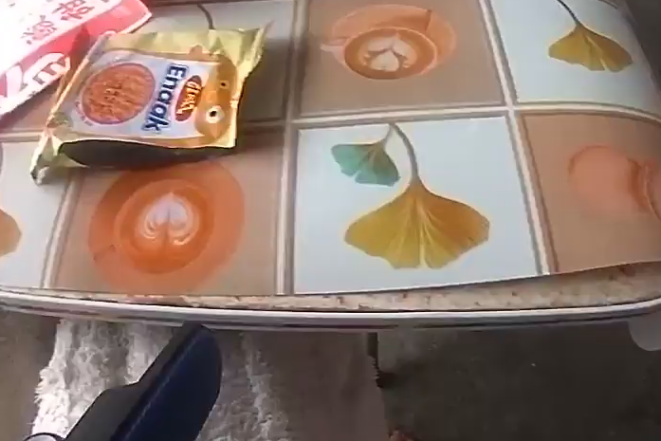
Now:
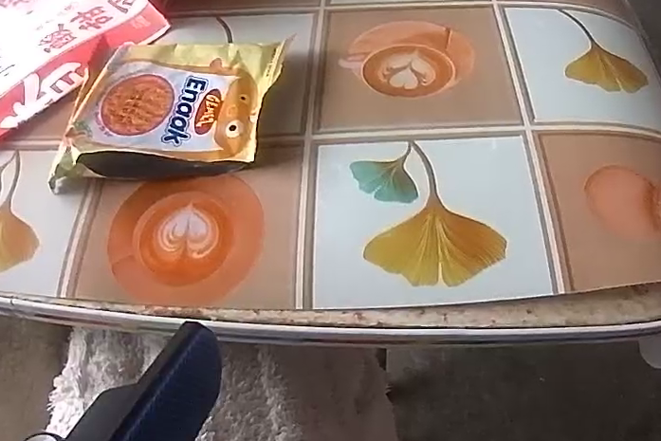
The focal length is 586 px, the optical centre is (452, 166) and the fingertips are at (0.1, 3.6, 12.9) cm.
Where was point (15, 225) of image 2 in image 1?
out of view
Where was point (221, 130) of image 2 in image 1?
[202, 116]
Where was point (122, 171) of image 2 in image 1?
[103, 160]
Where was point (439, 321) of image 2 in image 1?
[422, 304]
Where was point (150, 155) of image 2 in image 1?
[131, 143]
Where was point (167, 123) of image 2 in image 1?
[147, 111]
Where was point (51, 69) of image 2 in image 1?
[33, 61]
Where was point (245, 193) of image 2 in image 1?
[225, 179]
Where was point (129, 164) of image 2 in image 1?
[110, 153]
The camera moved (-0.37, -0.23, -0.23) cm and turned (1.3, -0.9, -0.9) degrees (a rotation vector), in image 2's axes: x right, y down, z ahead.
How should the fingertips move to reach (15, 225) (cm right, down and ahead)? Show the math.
In image 1: out of view, so can't triangulate
Estimated depth ≈ 20.5 cm
Right of the camera ≈ -19.3 cm
Down from the camera ≈ 2.6 cm
From the fingertips = (right, down, depth) - fingertips = (-19.3, 2.6, 20.5) - (0.1, 3.6, 12.9) = (-19.4, -1.0, 7.6) cm
Between the fingers? no
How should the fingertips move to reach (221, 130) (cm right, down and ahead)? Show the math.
In image 1: (202, 116)
Lens distortion: too large to triangulate
Estimated depth ≈ 24.5 cm
Right of the camera ≈ -10.2 cm
Down from the camera ≈ -1.6 cm
From the fingertips = (right, down, depth) - fingertips = (-10.2, -1.6, 24.5) - (0.1, 3.6, 12.9) = (-10.3, -5.2, 11.6) cm
Between the fingers? no
